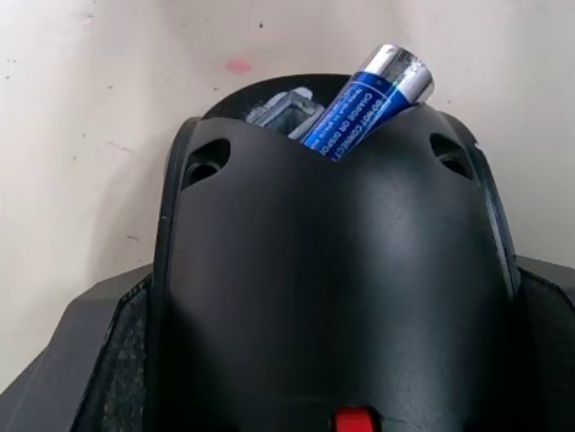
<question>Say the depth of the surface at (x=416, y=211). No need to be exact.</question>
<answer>About 3 in</answer>
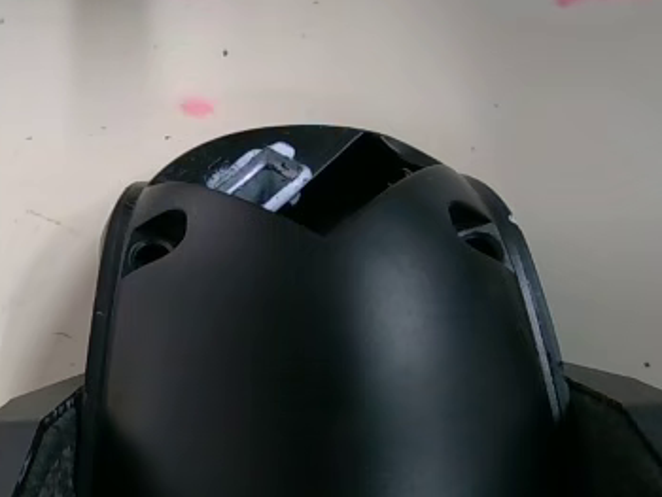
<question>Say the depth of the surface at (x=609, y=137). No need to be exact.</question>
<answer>About 6 in</answer>
